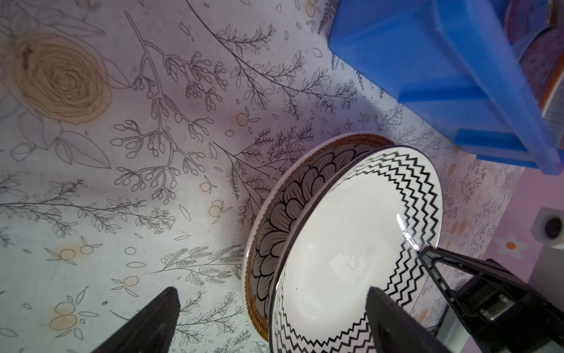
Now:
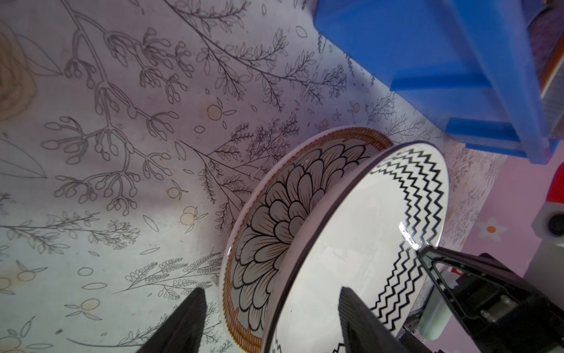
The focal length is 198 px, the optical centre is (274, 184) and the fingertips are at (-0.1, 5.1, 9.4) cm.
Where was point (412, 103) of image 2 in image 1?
[420, 115]
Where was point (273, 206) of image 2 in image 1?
[289, 204]
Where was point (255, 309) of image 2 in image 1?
[269, 299]
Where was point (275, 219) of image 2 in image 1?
[291, 216]
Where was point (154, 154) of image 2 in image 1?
[192, 153]
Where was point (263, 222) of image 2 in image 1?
[280, 218]
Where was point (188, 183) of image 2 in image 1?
[217, 179]
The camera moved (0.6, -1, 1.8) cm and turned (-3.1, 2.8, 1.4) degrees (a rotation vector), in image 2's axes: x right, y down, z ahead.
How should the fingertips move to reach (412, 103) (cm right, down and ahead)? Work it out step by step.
Same point in image 1: (420, 115)
Lens distortion: small
Corrected for the turn = (420, 115) rotated by (3.1, -2.8, -1.4) degrees = (407, 102)
Disparity in x = 407 - 412 = -5 px, too small to triangulate
Depth by eye ≈ 22.3 cm
Right of the camera ≈ 15.7 cm
Down from the camera ≈ -8.6 cm
From the fingertips = (right, down, depth) - fingertips = (15.7, -8.6, 22.3) - (-0.1, 5.1, 9.4) = (15.8, -13.7, 12.9) cm
Is that point where the fingertips would close? no
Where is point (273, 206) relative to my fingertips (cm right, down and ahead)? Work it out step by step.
Same point in image 1: (289, 204)
Lens distortion: small
Corrected for the turn = (289, 204) rotated by (3.1, -2.8, -1.4) degrees = (280, 193)
Disparity in y = 193 - 206 = -13 px
Pixels from centre = 193 - 184 = 9 px
Depth = (focal length × move down - pixels from centre × move ahead) / disparity = (198 × (-1) - 9 × 1.8) / (-13) = (-198 - 16.2) / (-13) = -214.2 / (-13) = 16.5 cm
Right of the camera = (x - centre x) × depth / focal length = (273 - 274) × 16.5 / 198 = -0.1 cm
Down from the camera = (y - centre y) × depth / focal length = (206 - 184) × 16.5 / 198 = 1.8 cm
From the fingertips = (right, down, depth) - fingertips = (-0.1, 1.8, 16.5) - (-0.1, 5.1, 9.4) = (0.0, -3.3, 7.1) cm
Is that point where the fingertips would close? no
